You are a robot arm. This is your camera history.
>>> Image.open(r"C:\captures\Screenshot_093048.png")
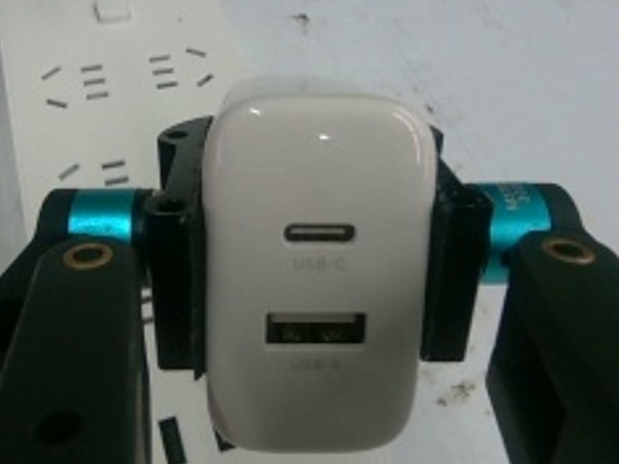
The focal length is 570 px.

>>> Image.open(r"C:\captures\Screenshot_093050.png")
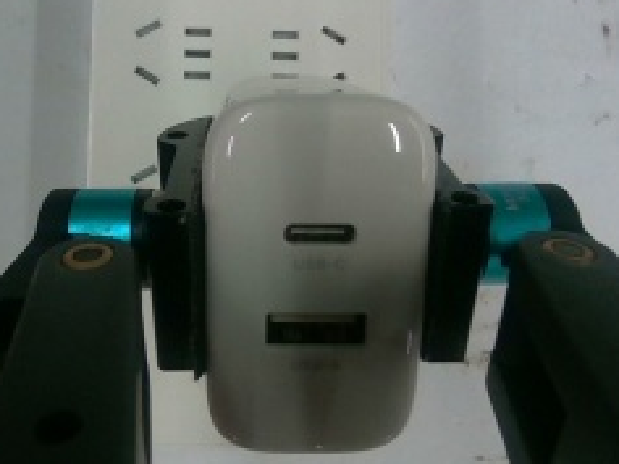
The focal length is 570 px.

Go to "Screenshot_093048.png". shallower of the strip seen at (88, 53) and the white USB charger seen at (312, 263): white USB charger
